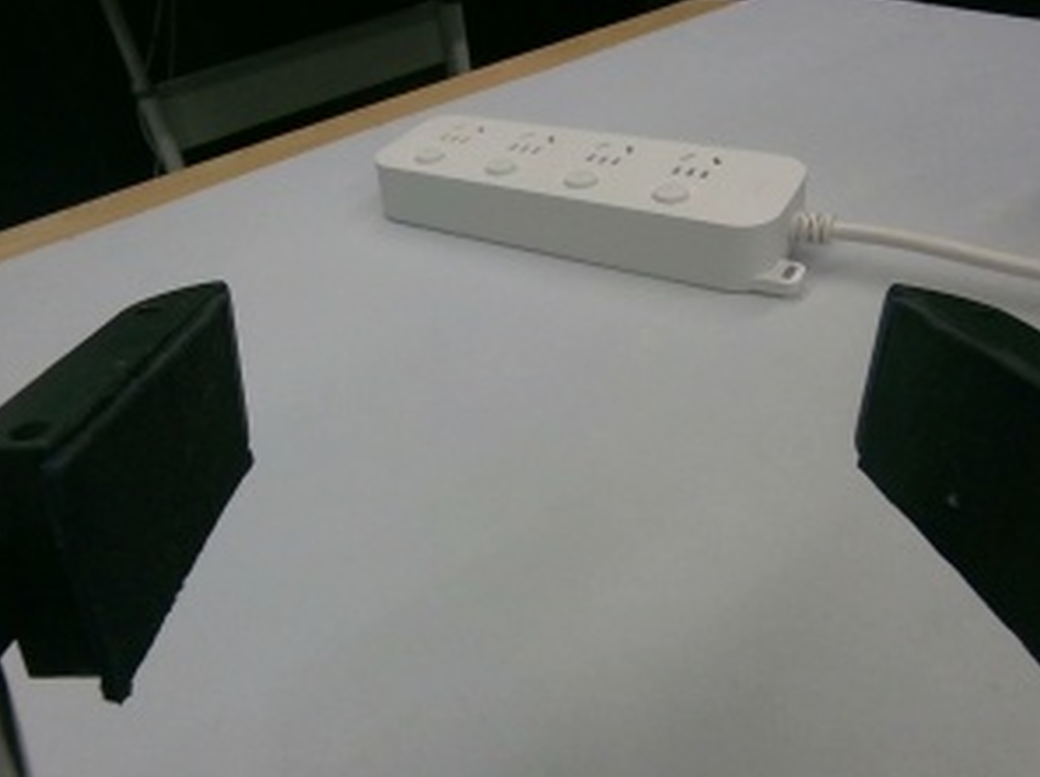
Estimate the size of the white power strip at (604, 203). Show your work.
Real span: about 19.6 cm
Endpoints: (380, 176), (794, 226)
Span in pixels = sqrt((794 - 380)^2 + (226 - 176)^2) = 417 px
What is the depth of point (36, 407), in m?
0.072
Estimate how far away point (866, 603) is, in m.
0.190
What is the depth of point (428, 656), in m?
0.194
